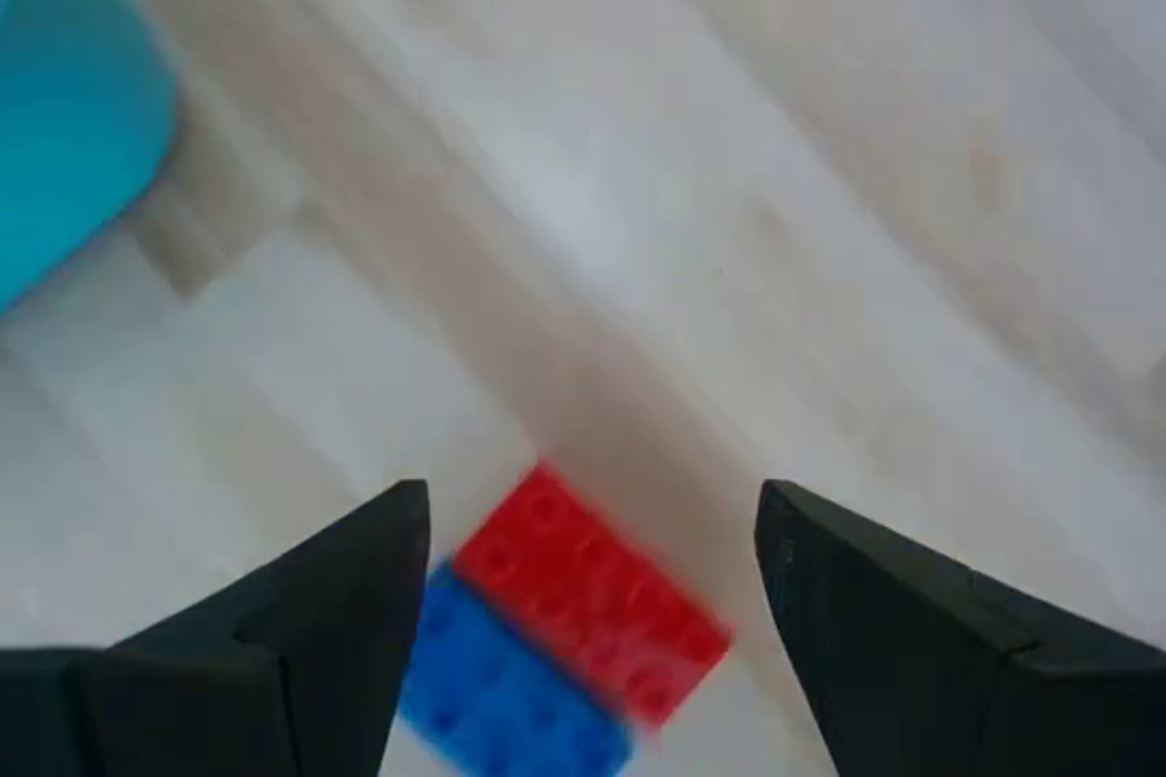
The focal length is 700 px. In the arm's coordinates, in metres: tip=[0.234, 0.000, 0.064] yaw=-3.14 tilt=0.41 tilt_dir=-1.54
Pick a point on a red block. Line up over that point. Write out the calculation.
Red block: pixel (571, 583)
Spot straight below the gripper: (574, 478)
Offset right in the picture ≈ -0.002 m
Offset up in the picture ≈ -0.023 m
Picture right, in the arm's axes = (cos(yaw), sin(yaw)) = (cos(-3.14), sin(-3.14)) = (-1.000, -0.002)
Picture up, in the arm's axes = (-sin(yaw), cos(yaw)) = (0.002, -1.000)
Move = offset right × picture right + offset up × picture up = -0.002 × (-1.000, -0.002) + (-0.023) × (0.002, -1.000) = (0.002, 0.023) m
Goal = tip + move = (0.234, 0.000) + (0.002, 0.023) = (0.236, 0.023) m
Distance to move = √(0.002² + 0.023²) = 0.023 m
Already lined up (within 0.02 m)? 0.023 ≥ 0.02, so no
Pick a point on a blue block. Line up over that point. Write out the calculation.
Blue block: pixel (493, 702)
Spot straight below the gripper: (574, 478)
Offset right in the picture ≈ -0.020 m
Offset up in the picture ≈ -0.050 m
Picture right, in the arm's axes = (cos(yaw), sin(yaw)) = (cos(-3.14), sin(-3.14)) = (-1.000, -0.002)
Picture up, in the arm's axes = (-sin(yaw), cos(yaw)) = (0.002, -1.000)
Move = offset right × picture right + offset up × picture up = -0.020 × (-1.000, -0.002) + (-0.050) × (0.002, -1.000) = (0.020, 0.050) m
Goal = tip + move = (0.234, 0.000) + (0.020, 0.050) = (0.254, 0.050) m
Distance to move = √(0.020² + 0.050²) = 0.054 m
Already lined up (within 0.02 m)? 0.054 ≥ 0.02, so no
